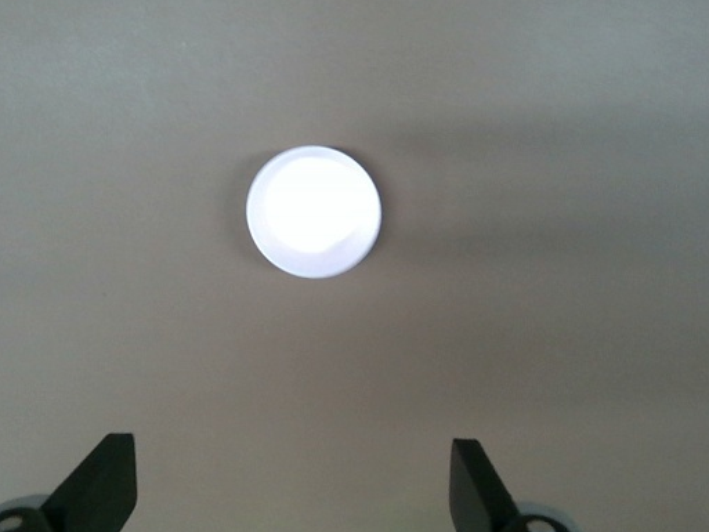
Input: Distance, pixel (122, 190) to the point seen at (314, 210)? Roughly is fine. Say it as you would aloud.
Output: Eighteen centimetres.
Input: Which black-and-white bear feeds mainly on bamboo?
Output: The giant panda
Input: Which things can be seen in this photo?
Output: A round white object, a plain greyish-beige surface and two black gripper fingers are in view.
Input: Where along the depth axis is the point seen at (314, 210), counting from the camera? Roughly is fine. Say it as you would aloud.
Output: Fifty-one centimetres.
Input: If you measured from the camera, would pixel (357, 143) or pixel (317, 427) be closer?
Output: Pixel (357, 143).
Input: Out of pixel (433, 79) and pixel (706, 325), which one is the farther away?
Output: Pixel (706, 325).
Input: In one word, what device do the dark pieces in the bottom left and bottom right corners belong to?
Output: Gripper
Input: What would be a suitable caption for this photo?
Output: A bright white round object sits alone against a plain greyish-beige surface, with two dark gripper fingers below.
